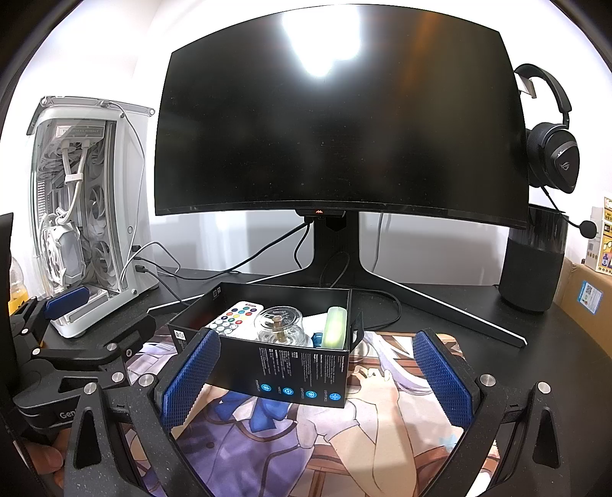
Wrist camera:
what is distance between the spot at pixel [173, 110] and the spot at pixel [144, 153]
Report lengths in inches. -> 5.5 inches
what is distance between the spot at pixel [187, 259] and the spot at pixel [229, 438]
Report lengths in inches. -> 29.6 inches
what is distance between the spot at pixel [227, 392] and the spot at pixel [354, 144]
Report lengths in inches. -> 12.4 inches
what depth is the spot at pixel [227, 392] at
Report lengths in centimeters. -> 20.2 centimeters
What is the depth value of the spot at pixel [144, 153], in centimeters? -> 35.4 centimeters
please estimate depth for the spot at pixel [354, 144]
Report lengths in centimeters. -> 25.8 centimeters
